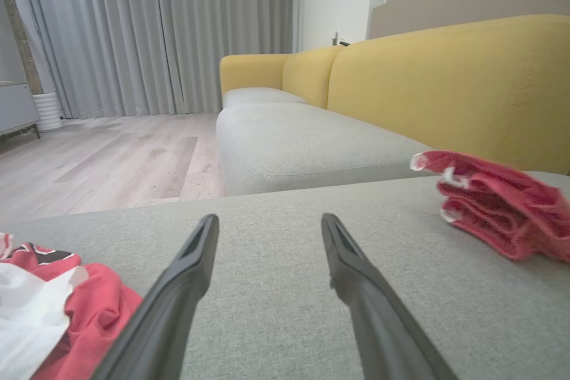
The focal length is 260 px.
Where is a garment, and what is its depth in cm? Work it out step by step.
Location: (515, 211)
Endpoints: (493, 247), (526, 174)
Apparent span = √((526 − 493)² + (247 − 174)²) = 80 px
Physical span ≈ 7.3 cm
Depth = focal length × physical span / apparent span = 260 × 7.3 / 80 = 23.7 cm
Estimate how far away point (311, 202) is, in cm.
35.6
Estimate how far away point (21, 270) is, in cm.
19.2
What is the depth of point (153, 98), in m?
3.289
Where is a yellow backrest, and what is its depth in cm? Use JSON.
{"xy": [306, 72], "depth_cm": 186.7}
